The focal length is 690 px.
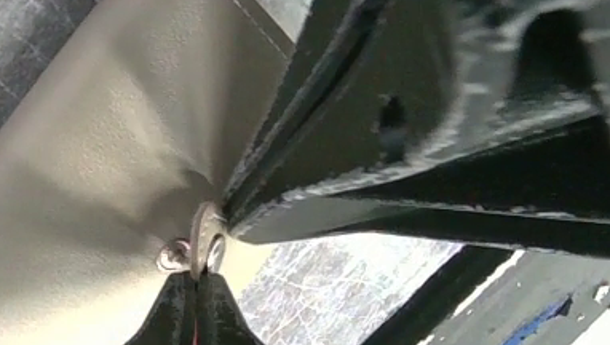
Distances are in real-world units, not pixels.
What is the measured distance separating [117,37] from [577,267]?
264 millimetres

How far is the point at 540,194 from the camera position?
0.366ft

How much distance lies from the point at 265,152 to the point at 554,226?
5.2 cm

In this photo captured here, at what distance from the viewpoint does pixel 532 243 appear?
13.0cm

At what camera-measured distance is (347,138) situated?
0.097 m

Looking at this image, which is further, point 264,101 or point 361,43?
point 264,101

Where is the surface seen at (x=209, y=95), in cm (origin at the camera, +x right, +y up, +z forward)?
(-2.0, 1.6, 14.0)

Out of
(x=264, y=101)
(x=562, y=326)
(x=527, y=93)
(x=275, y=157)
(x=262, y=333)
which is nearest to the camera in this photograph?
(x=527, y=93)

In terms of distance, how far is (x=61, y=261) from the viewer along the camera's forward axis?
0.452ft

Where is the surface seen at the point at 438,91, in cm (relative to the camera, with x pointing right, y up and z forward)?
(1.2, 0.7, 6.5)

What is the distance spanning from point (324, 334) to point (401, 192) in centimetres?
13.5

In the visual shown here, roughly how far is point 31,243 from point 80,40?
4.2 cm

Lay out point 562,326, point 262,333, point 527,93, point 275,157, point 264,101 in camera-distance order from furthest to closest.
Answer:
point 562,326 > point 262,333 > point 264,101 > point 275,157 > point 527,93

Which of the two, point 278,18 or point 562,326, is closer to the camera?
point 278,18

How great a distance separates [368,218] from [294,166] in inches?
1.25

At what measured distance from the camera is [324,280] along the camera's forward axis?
22.7cm

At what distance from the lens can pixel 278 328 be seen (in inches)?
8.90

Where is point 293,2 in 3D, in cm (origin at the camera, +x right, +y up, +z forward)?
(-0.3, 3.9, 16.3)

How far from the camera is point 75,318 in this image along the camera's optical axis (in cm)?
14.4

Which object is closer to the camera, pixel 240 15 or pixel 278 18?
pixel 240 15

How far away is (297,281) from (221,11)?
0.107 meters

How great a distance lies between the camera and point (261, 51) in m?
0.140

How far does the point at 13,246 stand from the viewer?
0.432ft
